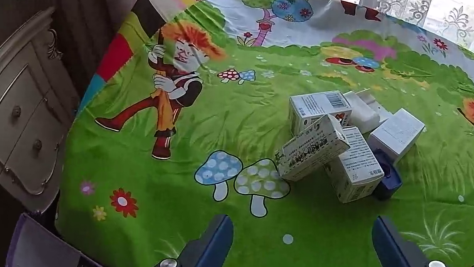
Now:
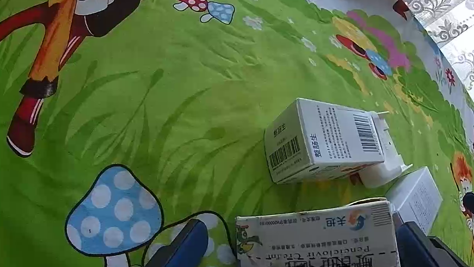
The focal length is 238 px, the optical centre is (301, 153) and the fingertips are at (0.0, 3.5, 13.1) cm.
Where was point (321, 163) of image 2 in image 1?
[306, 118]
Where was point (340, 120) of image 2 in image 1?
[316, 99]
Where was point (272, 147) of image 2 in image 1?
[290, 124]
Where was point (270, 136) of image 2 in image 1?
[288, 121]
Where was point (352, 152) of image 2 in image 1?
[325, 109]
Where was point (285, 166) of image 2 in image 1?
[295, 128]
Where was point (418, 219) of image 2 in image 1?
[393, 136]
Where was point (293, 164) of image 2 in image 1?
[297, 125]
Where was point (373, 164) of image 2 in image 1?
[345, 113]
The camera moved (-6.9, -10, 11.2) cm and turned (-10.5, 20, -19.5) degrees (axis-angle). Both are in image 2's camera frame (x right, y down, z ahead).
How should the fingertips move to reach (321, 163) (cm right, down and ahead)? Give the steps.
In image 1: (306, 118)
Lens distortion: small
Corrected for the turn = (306, 118) rotated by (10.5, -20, 19.5) degrees = (241, 58)
Parallax in y = 58 − 163 = -105 px
Pixels from centre = 58 − 153 = -95 px
Depth = (focal length × move down − pixels from centre × move ahead) / parallax = (238 × (-10) − (-95) × 11.2) / (-105) = (-2380 − (-1064)) / (-105) = -1316 / (-105) = 12.5 cm
Right of the camera = (x − centre x) × depth / focal length = (321 − 301) × 12.5 / 238 = 1.1 cm
Down from the camera = (y − centre y) × depth / focal length = (163 − 153) × 12.5 / 238 = 0.5 cm
Offset = (right, down, depth) − fingertips = (1.1, 0.5, 12.5) − (0.0, 3.5, 13.1) = (1.1, -3.0, -0.6) cm
Between the fingers? no
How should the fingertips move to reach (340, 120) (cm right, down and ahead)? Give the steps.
In image 1: (316, 99)
Lens distortion: small
Corrected for the turn = (316, 99) rotated by (10.5, -20, 19.5) degrees = (258, 43)
Parallax in x = 258 − 340 = -82 px
Pixels from centre = 258 − 301 = -43 px
Depth = (focal length × move right − pixels from centre × move ahead) / parallax = (238 × (-6.9) − (-43) × 11.2) / (-82) = (-1642.2 − (-481.6)) / (-82) = -1160.6 / (-82) = 14.2 cm
Right of the camera = (x − centre x) × depth / focal length = (340 − 301) × 14.2 / 238 = 2.3 cm
Down from the camera = (y − centre y) × depth / focal length = (120 − 153) × 14.2 / 238 = -2.0 cm
Offset = (right, down, depth) − fingertips = (2.3, -2.0, 14.2) − (0.0, 3.5, 13.1) = (2.3, -5.5, 1.1) cm
Between the fingers? no
